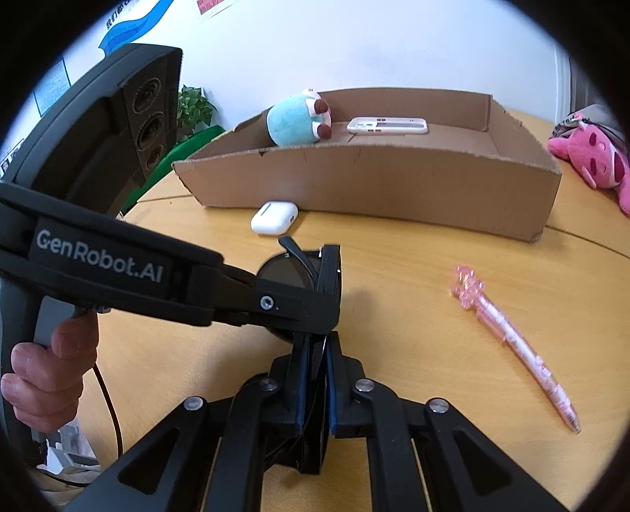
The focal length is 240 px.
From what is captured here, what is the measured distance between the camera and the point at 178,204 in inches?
15.25

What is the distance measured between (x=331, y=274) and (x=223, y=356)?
10.7 cm

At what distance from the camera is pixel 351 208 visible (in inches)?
8.94

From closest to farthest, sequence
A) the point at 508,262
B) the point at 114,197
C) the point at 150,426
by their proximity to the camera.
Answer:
1. the point at 114,197
2. the point at 150,426
3. the point at 508,262

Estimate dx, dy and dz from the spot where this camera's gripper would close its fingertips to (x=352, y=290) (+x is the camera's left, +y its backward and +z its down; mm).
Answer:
(-26, -50, -24)

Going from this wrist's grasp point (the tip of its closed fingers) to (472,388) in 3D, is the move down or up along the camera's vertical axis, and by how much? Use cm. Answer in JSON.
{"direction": "down", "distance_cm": 3.2}

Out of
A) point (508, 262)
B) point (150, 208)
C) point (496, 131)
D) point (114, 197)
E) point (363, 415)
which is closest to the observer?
point (363, 415)

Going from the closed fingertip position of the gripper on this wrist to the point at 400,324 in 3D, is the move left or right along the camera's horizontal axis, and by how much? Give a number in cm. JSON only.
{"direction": "right", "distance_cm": 5.4}

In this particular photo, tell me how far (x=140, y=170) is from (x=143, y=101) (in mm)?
43

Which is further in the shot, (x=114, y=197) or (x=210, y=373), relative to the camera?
(x=210, y=373)

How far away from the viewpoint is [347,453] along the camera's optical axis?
10.5 cm

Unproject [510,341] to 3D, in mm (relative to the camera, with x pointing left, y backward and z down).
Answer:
(-122, -111, 43)

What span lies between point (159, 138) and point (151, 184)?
1.074 metres

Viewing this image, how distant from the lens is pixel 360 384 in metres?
0.075

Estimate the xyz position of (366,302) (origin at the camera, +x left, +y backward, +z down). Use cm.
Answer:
(-3.6, -16.9, 2.1)

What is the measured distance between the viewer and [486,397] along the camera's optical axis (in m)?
0.102

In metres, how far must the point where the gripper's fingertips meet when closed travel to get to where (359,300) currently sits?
0.054

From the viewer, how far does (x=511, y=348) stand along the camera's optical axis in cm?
11.4

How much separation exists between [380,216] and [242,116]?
1.194 meters

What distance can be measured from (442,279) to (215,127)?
141.4cm

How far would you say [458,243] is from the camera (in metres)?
0.182

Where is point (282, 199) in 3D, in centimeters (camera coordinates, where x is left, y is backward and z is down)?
(3.6, -25.1, -7.9)

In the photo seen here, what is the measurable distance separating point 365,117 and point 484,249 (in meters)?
0.400

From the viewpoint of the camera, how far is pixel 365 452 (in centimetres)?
10.4

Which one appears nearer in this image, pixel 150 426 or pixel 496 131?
pixel 150 426

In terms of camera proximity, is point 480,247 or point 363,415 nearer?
point 363,415

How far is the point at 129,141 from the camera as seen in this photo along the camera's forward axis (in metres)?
0.073
